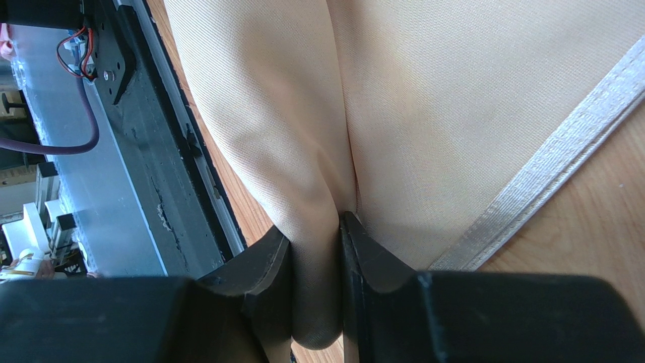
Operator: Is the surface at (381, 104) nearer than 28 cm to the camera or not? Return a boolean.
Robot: true
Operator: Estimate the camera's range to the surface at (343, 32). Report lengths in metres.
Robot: roughly 0.134 m
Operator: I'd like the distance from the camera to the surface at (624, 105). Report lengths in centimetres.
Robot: roughly 8.3 cm
